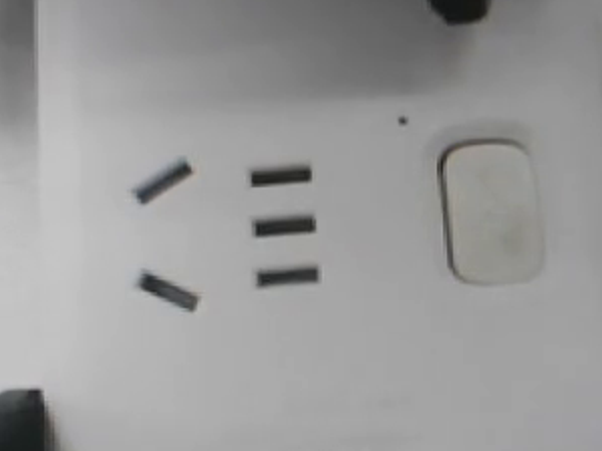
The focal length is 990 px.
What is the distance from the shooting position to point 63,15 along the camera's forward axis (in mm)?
120

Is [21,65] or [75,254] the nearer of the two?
[75,254]

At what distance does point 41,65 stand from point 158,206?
23 mm

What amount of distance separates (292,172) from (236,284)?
1.5 centimetres

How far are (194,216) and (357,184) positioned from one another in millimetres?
19

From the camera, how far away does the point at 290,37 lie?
0.384 ft

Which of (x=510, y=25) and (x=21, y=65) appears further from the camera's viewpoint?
(x=21, y=65)

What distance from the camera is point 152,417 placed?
10.8 centimetres

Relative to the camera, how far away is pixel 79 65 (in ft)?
0.386

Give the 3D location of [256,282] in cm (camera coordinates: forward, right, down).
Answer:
(11.1, -0.5, 0.6)

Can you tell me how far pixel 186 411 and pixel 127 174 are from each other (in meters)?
0.028

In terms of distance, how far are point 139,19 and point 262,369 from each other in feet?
0.144

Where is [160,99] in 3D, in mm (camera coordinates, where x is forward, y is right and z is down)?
(116, -16, -15)

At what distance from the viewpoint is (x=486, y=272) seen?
11.1 cm

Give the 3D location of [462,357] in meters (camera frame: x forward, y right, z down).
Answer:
(0.109, 0.018, 0.015)

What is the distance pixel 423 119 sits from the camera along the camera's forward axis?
0.376ft

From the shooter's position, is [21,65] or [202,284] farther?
[21,65]

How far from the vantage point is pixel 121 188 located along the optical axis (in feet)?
0.373

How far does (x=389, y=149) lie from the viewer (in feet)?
0.374

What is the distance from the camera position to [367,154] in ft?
0.373

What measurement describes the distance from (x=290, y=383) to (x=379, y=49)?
0.040 metres
